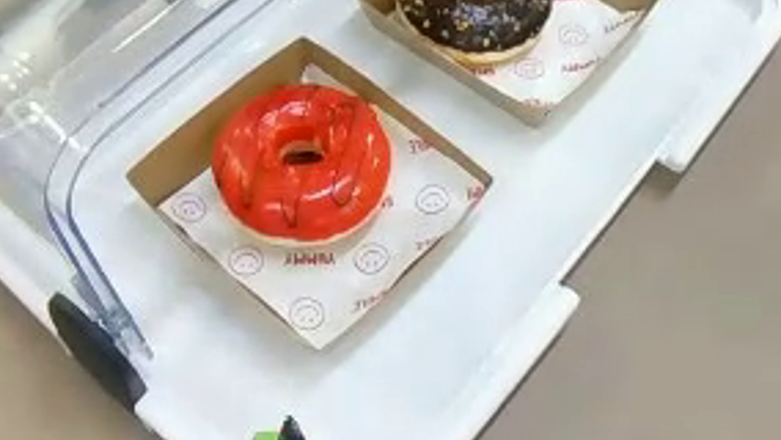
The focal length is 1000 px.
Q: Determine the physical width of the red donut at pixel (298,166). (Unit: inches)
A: roughly 3.5 inches
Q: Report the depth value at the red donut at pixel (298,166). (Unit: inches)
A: Somewhere near 20.6 inches.
